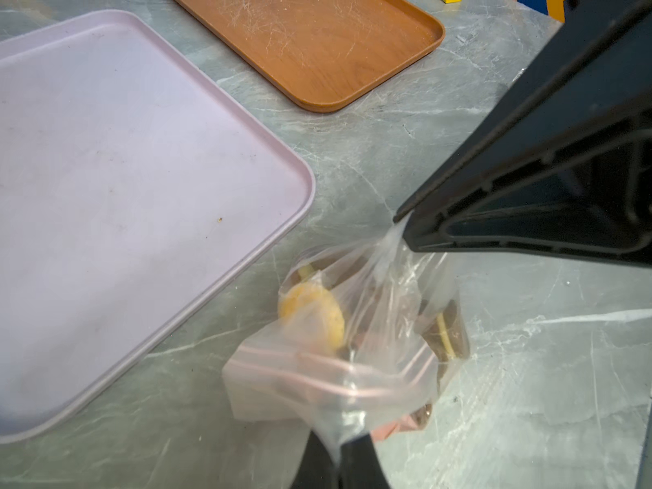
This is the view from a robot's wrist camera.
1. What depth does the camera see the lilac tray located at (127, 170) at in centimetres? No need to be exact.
21 cm.
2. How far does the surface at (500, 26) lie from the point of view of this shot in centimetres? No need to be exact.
35 cm.
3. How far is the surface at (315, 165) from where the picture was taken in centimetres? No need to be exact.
23 cm.
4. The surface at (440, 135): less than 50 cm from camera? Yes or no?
Yes.
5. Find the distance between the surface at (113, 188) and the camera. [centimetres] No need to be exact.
21 cm.
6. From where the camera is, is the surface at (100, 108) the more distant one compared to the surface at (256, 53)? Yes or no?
No.
